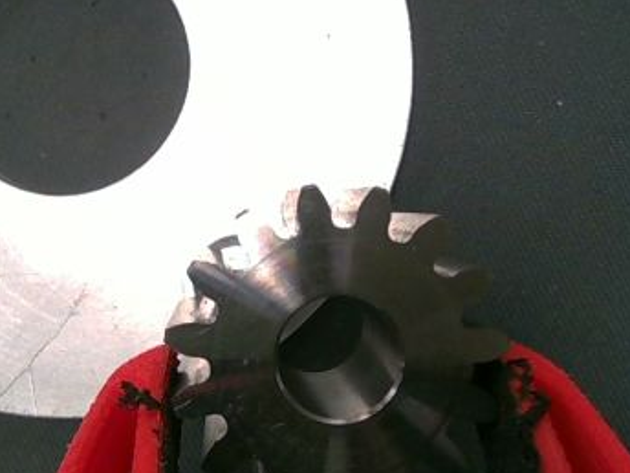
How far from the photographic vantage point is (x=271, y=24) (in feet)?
0.455

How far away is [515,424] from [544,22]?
97 mm

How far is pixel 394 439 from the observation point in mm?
87

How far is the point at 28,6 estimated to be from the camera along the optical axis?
5.65 inches

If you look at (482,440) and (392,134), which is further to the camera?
(392,134)

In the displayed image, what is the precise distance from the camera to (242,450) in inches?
3.41

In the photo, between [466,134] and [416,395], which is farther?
[466,134]

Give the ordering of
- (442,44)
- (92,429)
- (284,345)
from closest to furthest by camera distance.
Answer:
(92,429) < (284,345) < (442,44)

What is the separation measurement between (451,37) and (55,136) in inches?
3.40

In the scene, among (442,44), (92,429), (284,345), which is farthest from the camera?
(442,44)

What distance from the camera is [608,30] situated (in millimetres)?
150

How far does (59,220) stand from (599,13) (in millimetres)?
121

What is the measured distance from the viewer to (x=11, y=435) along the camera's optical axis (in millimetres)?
145

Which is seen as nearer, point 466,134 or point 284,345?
point 284,345

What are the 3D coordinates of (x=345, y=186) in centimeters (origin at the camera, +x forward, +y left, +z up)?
(14.0, -0.6, 1.0)

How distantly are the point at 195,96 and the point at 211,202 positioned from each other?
0.022 metres

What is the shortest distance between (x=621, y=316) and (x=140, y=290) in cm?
10.0

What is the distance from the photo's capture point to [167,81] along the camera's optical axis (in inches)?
5.71

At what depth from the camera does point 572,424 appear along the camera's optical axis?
0.266 ft

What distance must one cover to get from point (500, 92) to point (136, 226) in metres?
0.081

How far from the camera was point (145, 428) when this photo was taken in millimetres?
81

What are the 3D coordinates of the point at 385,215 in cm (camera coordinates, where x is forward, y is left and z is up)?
(8.6, -0.8, 0.3)

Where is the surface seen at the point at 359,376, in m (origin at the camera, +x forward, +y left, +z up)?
(0.094, -0.006, -0.018)
